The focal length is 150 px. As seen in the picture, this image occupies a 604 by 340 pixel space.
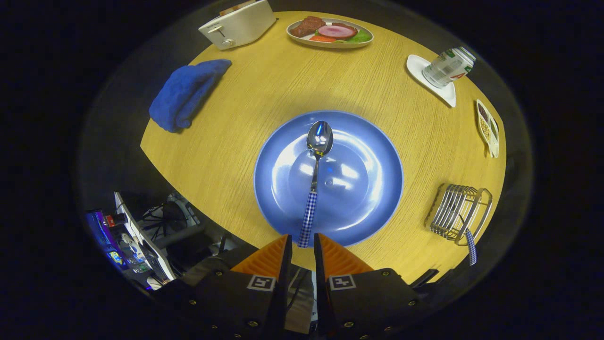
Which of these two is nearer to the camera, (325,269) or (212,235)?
(325,269)

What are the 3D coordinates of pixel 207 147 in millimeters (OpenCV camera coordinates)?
(-181, -62, 240)

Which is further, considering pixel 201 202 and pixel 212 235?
pixel 212 235

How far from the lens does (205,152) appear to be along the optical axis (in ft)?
0.790

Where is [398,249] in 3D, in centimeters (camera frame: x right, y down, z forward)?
(16.4, 14.8, 21.0)

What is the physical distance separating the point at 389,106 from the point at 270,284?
29.0 centimetres

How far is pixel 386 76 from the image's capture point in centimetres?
20.2

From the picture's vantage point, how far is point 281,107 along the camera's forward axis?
0.225 meters

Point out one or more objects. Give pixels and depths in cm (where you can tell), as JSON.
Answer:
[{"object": "checked handle", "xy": [471, 245]}, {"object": "toaster", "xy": [238, 23]}, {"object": "blue cloth", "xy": [187, 95]}, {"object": "wire cutlery holder", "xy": [460, 212]}, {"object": "blue plate", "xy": [368, 156], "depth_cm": 20.5}, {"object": "round wooden table", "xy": [264, 85], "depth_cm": 22.9}]

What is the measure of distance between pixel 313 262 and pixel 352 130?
0.246 m

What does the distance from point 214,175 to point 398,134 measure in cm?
31.7

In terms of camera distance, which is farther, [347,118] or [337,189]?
[337,189]

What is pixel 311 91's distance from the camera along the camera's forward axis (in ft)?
0.719

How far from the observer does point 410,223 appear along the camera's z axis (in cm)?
20.9

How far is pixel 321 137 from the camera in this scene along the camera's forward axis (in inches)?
7.50

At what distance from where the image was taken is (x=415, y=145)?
8.00 inches

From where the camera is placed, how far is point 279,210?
0.211 m

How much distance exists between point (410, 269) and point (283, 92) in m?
0.466
